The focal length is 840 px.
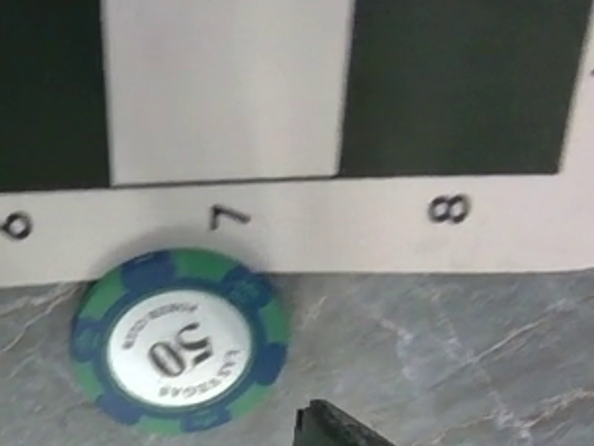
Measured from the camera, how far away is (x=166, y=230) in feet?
0.472

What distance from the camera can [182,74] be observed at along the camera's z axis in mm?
133

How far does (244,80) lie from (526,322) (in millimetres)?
73

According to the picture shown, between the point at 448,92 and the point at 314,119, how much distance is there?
0.84 inches

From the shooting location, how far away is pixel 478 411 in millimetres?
176

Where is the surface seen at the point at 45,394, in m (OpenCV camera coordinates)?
(-0.048, 0.033, 0.154)

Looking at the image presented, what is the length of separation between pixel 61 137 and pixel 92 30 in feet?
0.057

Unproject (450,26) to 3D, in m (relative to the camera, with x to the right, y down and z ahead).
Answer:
(0.022, -0.029, 0.140)

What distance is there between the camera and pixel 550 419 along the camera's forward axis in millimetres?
181

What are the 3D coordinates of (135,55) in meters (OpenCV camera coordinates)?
(-0.025, -0.026, 0.130)

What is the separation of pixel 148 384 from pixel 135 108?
2.07 inches

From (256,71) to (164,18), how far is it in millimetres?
16

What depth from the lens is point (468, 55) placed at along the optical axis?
0.468 feet

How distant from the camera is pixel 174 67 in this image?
5.22 inches

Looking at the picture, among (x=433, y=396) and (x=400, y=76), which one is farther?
(x=433, y=396)

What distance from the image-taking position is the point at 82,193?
0.137m

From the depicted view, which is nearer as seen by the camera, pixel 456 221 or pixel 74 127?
pixel 74 127

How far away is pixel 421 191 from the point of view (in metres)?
0.151

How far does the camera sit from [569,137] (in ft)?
0.498

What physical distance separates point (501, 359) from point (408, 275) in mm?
28
